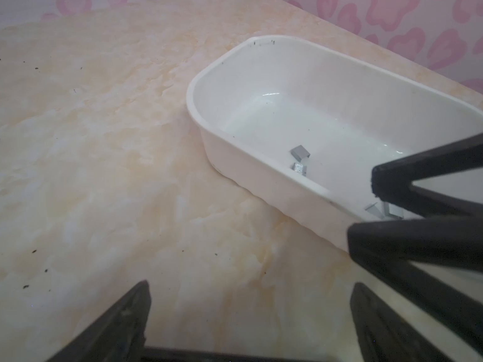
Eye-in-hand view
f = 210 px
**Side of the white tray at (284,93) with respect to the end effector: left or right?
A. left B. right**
B

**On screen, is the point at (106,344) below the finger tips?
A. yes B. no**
A

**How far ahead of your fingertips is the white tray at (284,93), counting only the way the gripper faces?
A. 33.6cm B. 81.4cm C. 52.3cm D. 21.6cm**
D

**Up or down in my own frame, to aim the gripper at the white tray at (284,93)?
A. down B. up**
B

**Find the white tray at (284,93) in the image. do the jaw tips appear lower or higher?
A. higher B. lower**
B

